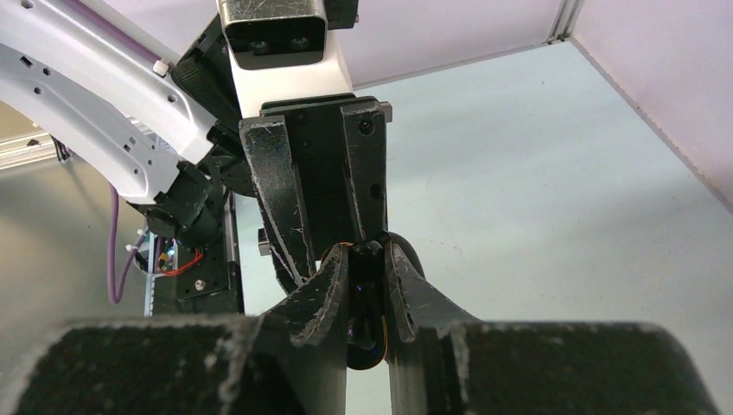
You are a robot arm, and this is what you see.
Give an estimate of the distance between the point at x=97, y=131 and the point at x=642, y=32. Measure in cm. 80.2
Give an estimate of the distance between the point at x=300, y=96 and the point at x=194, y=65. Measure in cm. 9.2
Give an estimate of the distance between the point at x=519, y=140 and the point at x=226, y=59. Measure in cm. 52.2
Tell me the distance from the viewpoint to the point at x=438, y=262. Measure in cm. 52.3
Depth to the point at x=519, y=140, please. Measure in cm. 62.7
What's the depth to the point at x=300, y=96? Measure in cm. 19.0
